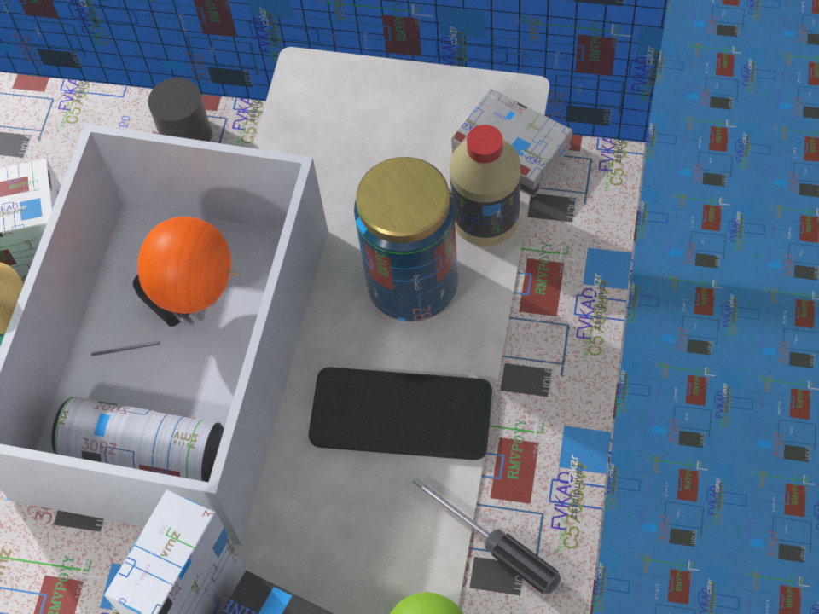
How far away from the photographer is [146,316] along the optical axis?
1253 mm

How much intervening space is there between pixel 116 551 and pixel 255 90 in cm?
89.9

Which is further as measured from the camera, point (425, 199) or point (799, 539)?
point (799, 539)

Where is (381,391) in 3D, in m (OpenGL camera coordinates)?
(-0.023, -0.072, -1.201)

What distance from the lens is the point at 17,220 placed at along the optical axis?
1.224 metres

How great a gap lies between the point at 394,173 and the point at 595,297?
0.227 metres

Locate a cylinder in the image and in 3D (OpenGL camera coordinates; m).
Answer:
(179,110), at (-0.208, 0.178, -1.292)

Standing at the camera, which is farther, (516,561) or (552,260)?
(552,260)

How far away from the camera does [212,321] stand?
1.247m

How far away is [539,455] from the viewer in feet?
3.864

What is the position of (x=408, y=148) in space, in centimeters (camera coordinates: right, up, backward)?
(-0.1, 14.7, -132.4)

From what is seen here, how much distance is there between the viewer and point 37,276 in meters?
1.144

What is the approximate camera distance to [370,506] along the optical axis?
3.814 ft

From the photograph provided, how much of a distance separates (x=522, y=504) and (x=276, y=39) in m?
0.856

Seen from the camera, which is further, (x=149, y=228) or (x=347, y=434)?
(x=149, y=228)

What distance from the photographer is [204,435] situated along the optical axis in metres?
1.140

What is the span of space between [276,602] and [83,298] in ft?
1.168

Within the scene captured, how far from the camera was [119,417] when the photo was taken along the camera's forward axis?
3.781 ft
